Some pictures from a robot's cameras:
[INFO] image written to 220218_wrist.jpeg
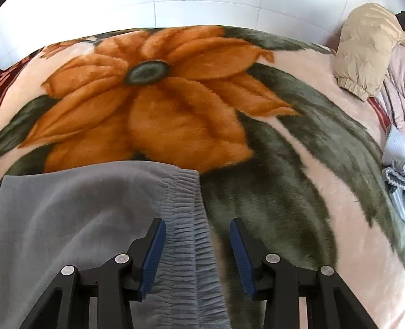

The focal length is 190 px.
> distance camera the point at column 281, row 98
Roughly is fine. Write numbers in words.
Twenty-seven centimetres
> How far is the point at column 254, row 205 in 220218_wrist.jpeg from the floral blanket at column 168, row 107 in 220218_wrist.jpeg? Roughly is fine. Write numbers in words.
Seventeen centimetres
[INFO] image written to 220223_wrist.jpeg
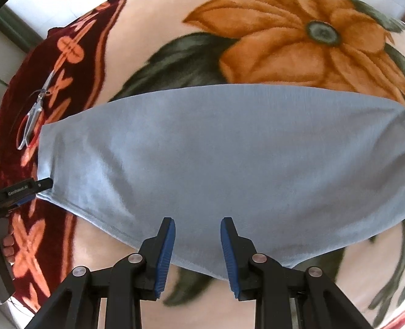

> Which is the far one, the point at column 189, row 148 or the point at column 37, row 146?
The point at column 37, row 146
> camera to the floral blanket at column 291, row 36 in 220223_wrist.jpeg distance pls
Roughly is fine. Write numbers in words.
Twenty-four centimetres
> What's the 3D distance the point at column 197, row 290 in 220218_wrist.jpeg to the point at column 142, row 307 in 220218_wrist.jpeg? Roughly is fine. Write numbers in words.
Four centimetres
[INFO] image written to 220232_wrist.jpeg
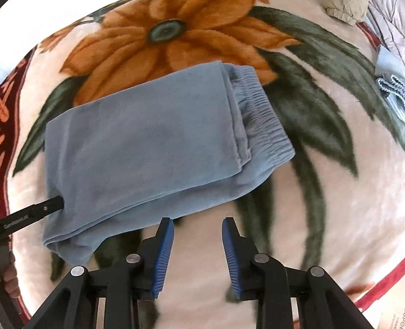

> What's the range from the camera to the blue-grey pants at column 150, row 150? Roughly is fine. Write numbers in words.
Nineteen centimetres
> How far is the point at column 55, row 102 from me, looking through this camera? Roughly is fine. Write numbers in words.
Thirty centimetres
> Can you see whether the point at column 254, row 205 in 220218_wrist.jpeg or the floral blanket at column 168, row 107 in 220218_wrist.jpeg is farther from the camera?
The floral blanket at column 168, row 107 in 220218_wrist.jpeg
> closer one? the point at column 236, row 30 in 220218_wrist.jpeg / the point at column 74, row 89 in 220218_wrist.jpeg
The point at column 74, row 89 in 220218_wrist.jpeg
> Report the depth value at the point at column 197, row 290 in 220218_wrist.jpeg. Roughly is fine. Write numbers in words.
Ten centimetres
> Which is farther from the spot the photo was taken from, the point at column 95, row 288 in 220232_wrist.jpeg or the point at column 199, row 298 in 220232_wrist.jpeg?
The point at column 199, row 298 in 220232_wrist.jpeg
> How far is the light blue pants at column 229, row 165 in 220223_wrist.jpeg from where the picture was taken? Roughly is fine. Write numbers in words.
Eighteen centimetres
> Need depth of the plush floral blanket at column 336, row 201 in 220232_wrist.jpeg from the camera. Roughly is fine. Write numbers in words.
Seventeen centimetres
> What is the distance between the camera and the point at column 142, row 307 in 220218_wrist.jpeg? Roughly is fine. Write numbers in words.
Nine centimetres
